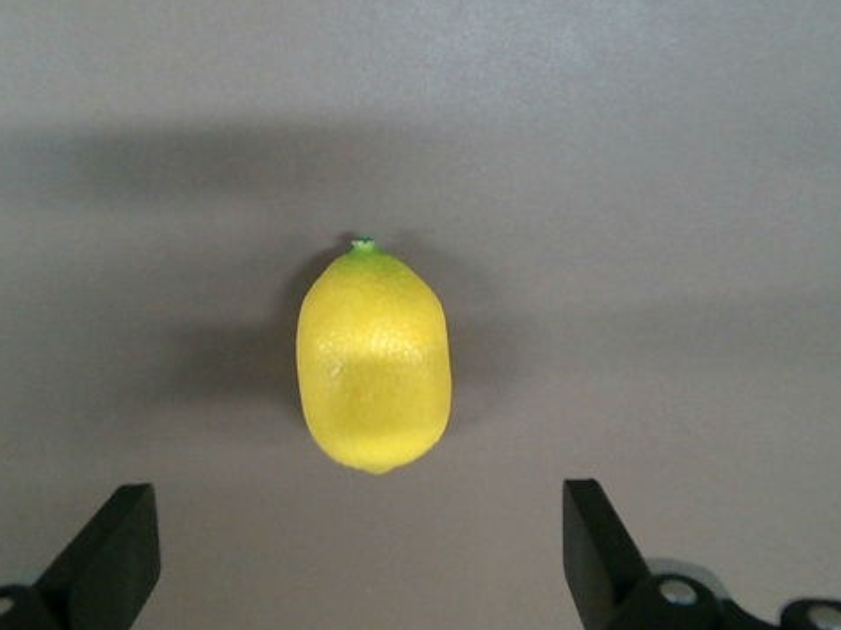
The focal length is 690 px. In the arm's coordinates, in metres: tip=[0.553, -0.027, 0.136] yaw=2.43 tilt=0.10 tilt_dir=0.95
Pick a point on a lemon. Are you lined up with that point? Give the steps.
Lemon: pixel (373, 347)
Going straight down, the gripper lands at: (371, 367)
Error right in the picture ~ 0.001 m
Error up in the picture ~ 0.006 m
Picture right, in the arm's axes = (cos(yaw), sin(yaw)) = (cos(2.43), sin(2.43)) = (-0.757, 0.653)
Picture up, in the arm's axes = (-sin(yaw), cos(yaw)) = (-0.653, -0.757)
Move = error right * picture right + error up * picture up = 0.001 * (-0.757, 0.653) + 0.006 * (-0.653, -0.757) = (-0.005, -0.004) m
New position = tip + move = (0.553, -0.027) + (-0.005, -0.004) = (0.548, -0.031) m
Length of the move = sqrt((-0.005)**2 + (-0.004)**2) = 0.006 m
Lined up (within 0.02 m)? 0.006 < 0.02, so yes
